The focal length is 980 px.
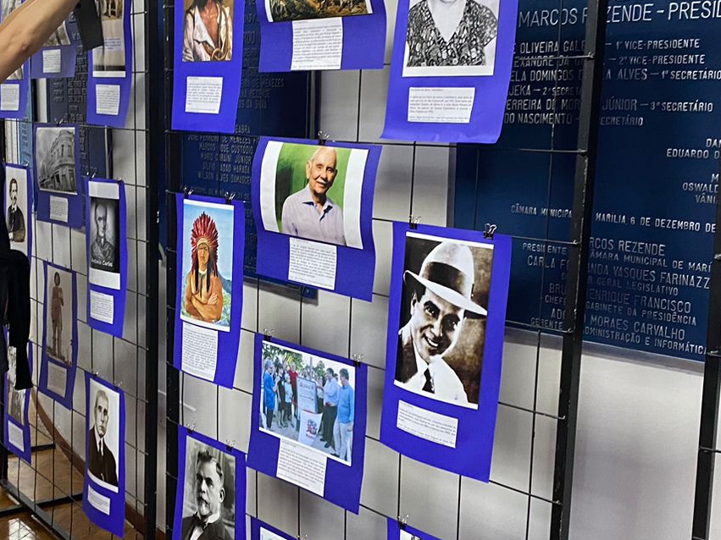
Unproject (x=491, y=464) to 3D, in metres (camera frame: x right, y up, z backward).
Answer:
(0.26, -0.39, -2.00)

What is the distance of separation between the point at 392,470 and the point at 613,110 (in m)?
1.02

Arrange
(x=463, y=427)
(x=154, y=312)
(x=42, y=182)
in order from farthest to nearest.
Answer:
1. (x=42, y=182)
2. (x=154, y=312)
3. (x=463, y=427)

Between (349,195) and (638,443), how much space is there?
28.2 inches

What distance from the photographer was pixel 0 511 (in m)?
3.50

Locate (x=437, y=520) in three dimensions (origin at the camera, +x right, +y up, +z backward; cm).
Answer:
(17, -58, -230)

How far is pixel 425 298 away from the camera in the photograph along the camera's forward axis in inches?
70.0

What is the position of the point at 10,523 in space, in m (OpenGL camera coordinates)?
(-1.28, -0.93, -3.46)

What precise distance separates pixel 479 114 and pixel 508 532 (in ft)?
3.18

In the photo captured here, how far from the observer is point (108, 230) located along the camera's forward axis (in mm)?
2698

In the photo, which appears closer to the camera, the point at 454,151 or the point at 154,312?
the point at 454,151

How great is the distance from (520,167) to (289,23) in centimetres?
54

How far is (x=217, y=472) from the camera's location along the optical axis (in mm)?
2387

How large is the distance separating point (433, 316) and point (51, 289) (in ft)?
6.21

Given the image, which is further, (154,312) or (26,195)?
(26,195)

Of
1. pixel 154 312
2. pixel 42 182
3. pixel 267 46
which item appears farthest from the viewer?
pixel 42 182

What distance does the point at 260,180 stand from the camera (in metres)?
2.05

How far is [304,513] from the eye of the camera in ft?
8.70

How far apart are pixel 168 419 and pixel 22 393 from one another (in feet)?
4.73

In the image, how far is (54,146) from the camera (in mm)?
3089

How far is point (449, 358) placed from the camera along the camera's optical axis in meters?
1.74

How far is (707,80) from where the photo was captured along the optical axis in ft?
5.65

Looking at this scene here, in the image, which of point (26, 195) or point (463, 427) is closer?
point (463, 427)
